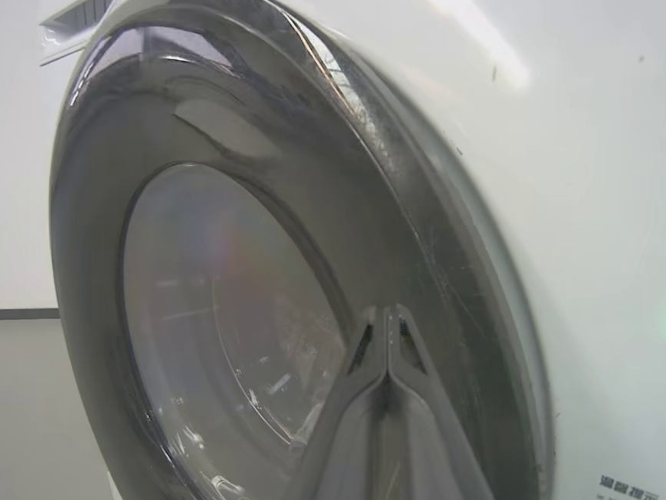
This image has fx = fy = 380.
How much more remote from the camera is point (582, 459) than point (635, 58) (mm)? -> Point (582, 459) is 23 millimeters farther back.
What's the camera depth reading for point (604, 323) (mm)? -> About 114 millimeters.
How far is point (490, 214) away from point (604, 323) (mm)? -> 51 millimeters
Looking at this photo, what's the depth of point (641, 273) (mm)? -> About 106 millimeters from the camera.
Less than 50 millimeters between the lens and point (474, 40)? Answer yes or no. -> no
